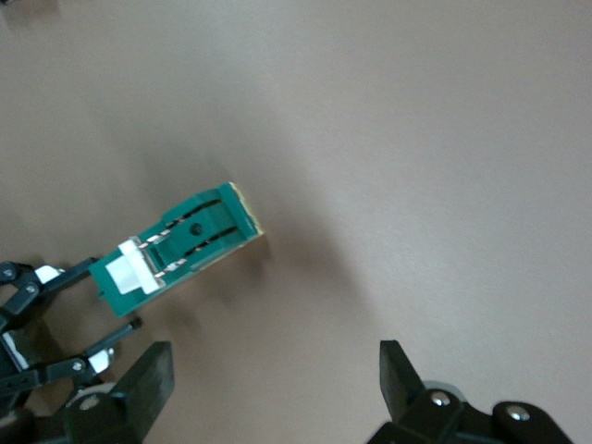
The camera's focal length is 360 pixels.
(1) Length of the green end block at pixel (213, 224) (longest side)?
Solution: Best guess, 12.3 cm.
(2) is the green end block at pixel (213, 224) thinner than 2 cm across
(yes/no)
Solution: no
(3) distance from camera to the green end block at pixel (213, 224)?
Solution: About 23.1 cm.
